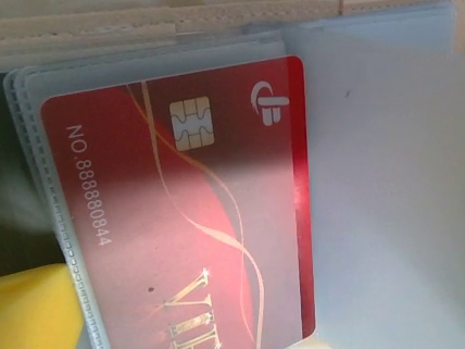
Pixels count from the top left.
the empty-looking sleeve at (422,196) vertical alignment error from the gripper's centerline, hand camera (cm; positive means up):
+2
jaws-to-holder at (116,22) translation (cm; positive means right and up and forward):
(-4, +5, +2)
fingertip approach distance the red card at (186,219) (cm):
1
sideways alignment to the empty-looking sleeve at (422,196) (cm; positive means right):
+3
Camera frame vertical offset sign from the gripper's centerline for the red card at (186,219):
up
